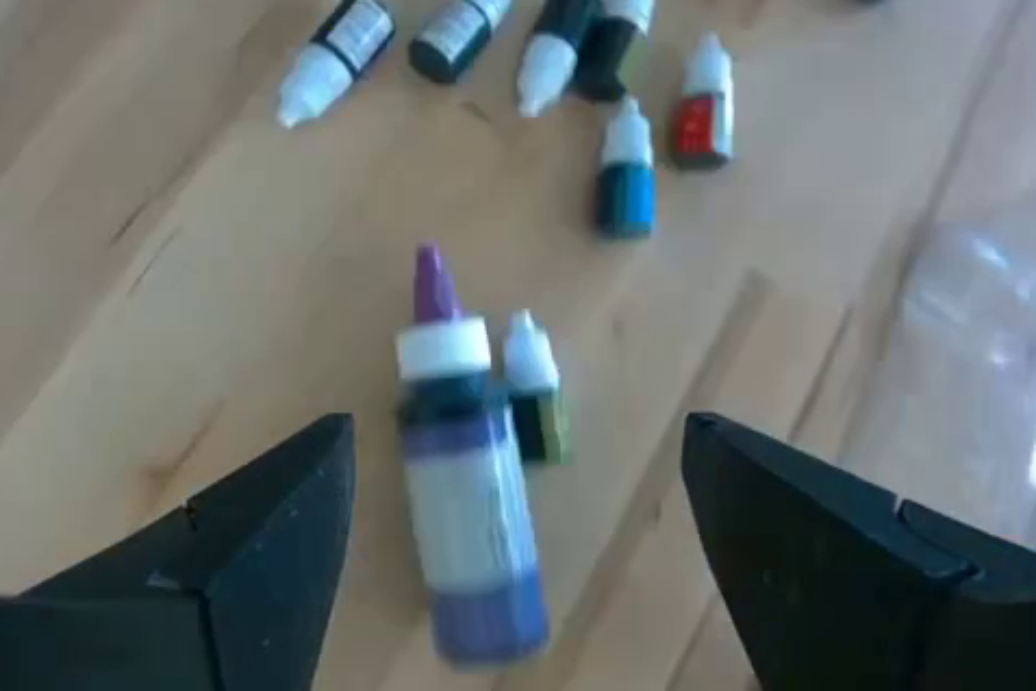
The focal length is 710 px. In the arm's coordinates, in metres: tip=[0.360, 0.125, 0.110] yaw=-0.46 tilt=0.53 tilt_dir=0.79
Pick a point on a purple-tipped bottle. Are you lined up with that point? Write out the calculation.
Purple-tipped bottle: pixel (463, 476)
Going straight down, the gripper lands at: (448, 445)
Offset right in the picture ≈ 0.004 m
Offset up in the picture ≈ -0.009 m
Picture right, in the arm's axes = (cos(yaw), sin(yaw)) = (cos(-0.46), sin(-0.46)) = (0.896, -0.444)
Picture up, in the arm's axes = (-sin(yaw), cos(yaw)) = (0.444, 0.896)
Move = offset right * picture right + offset up * picture up = 0.004 * (0.896, -0.444) + (-0.009) * (0.444, 0.896) = (0.000, -0.010) m
New position = tip + move = (0.360, 0.125) + (0.000, -0.010) = (0.360, 0.115) m
Length of the move = sqrt(0.000^2 + (-0.010)^2) = 0.010 m
Lined up (within 0.02 m)? 0.010 < 0.02, so yes
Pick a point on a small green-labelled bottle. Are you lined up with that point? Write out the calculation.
Small green-labelled bottle: pixel (533, 392)
Going straight down, the gripper lands at: (448, 445)
Offset right in the picture ≈ 0.031 m
Offset up in the picture ≈ 0.016 m
Picture right, in the arm's axes = (cos(yaw), sin(yaw)) = (cos(-0.46), sin(-0.46)) = (0.896, -0.444)
Picture up, in the arm's axes = (-sin(yaw), cos(yaw)) = (0.444, 0.896)
Move = offset right * picture right + offset up * picture up = 0.031 * (0.896, -0.444) + 0.016 * (0.444, 0.896) = (0.035, 0.001) m
New position = tip + move = (0.360, 0.125) + (0.035, 0.001) = (0.395, 0.126) m
Length of the move = sqrt(0.035^2 + 0.001^2) = 0.035 m
Lined up (within 0.02 m)? 0.035 >= 0.02, so no
